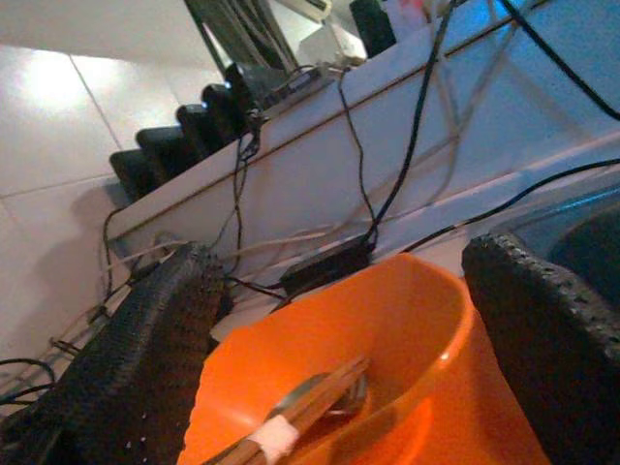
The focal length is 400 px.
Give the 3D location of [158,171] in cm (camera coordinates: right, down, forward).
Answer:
(-25.5, -10.2, 63.7)

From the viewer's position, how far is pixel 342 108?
0.467 metres

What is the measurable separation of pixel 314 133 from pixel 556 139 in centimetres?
27.8

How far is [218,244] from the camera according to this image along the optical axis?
2.078 feet

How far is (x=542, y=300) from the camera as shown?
7.0 cm

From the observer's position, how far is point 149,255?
661 mm

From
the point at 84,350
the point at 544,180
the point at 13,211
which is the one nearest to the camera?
the point at 84,350

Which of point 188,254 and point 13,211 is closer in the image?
point 188,254

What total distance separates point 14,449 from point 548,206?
0.428m

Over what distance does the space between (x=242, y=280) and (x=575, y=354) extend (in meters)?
0.550

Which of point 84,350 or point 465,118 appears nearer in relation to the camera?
point 84,350

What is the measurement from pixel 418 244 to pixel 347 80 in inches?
8.10

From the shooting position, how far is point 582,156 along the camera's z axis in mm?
409

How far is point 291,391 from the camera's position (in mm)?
265

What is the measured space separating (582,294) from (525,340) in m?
0.015

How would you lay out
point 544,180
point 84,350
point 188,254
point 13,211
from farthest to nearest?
point 13,211
point 544,180
point 188,254
point 84,350

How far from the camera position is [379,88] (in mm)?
443

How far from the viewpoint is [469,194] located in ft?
1.488

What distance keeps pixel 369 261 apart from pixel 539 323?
40.6 centimetres

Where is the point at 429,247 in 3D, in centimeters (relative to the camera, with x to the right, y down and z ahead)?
(12.6, 1.5, 42.3)

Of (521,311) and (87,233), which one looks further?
(87,233)

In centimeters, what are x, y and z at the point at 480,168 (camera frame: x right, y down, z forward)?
(19.9, -7.9, 46.3)

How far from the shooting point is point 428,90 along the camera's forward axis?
0.440 meters
